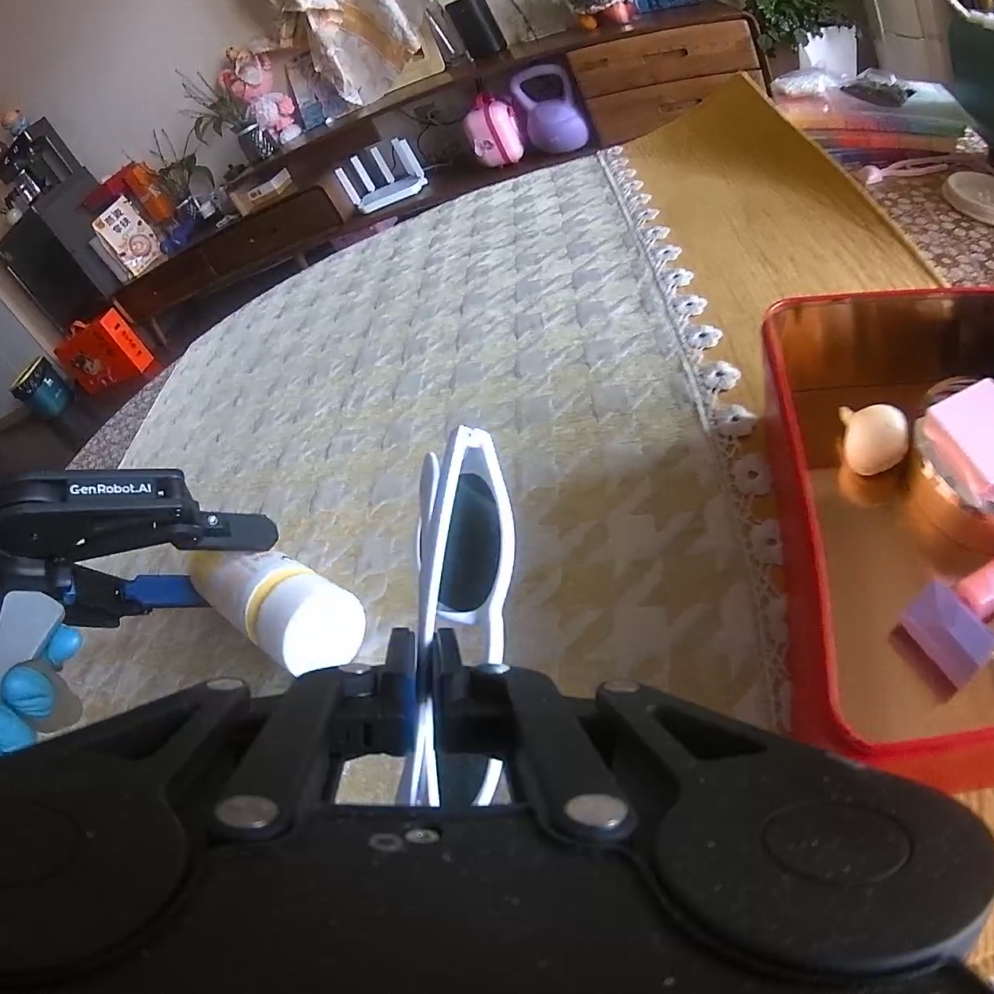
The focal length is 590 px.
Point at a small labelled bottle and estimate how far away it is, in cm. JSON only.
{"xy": [297, 614], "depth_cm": 24.2}
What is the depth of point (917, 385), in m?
0.203
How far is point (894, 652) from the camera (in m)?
0.157
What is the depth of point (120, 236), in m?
2.038
